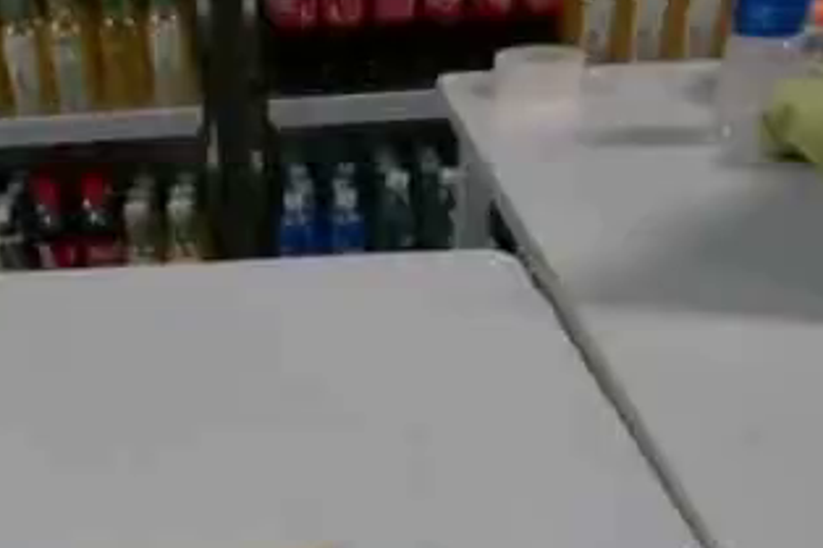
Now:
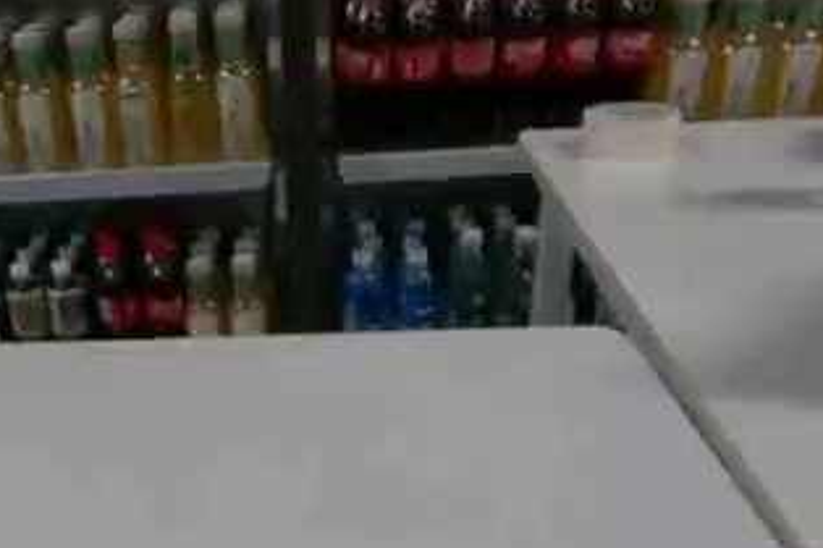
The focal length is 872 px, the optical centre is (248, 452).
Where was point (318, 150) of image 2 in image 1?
[247, 95]
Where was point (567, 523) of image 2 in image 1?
[448, 412]
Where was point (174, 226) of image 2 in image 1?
[111, 173]
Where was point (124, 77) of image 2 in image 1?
[55, 22]
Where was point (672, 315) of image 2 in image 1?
[559, 240]
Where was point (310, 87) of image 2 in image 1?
[238, 33]
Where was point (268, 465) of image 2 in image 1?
[190, 373]
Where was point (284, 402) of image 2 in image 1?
[206, 320]
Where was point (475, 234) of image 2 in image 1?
[401, 177]
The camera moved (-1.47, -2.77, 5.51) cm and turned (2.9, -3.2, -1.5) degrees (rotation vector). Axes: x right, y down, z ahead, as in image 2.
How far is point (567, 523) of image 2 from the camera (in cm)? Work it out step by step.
Same point in image 1: (448, 412)
Lens distortion: small
With the camera's turn undone = (448, 412) rotated by (-2.9, 3.2, 1.5) degrees = (500, 462)
Shift in x = 500 - 567 = -67 px
Pixels from centre = 500 - 248 = 252 px
Depth = (focal length * move right - pixels from centre * move ahead) / shift = (872 * (-1.47) - 252 * 5.51) / (-67) = (-1281.84 - 1388.52) / (-67) = -2670.36 / (-67) = 39.9 cm
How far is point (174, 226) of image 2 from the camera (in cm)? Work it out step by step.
Same point in image 1: (111, 173)
Lens distortion: small
With the camera's turn undone = (111, 173) rotated by (-2.9, 3.2, 1.5) degrees = (169, 220)
Shift in y = 220 - 226 = -6 px, too small to triangulate
Estimated depth ≈ 142.5 cm
